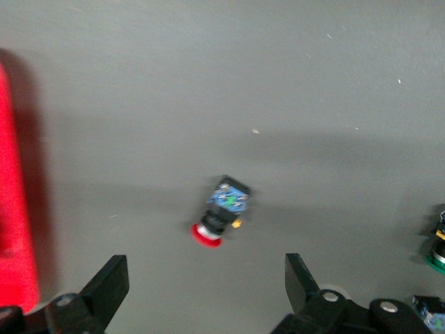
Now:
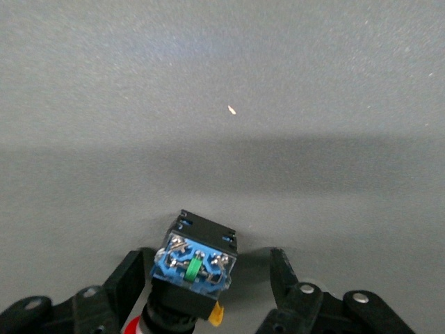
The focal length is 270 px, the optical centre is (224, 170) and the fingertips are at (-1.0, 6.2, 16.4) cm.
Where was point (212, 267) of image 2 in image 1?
[239, 200]
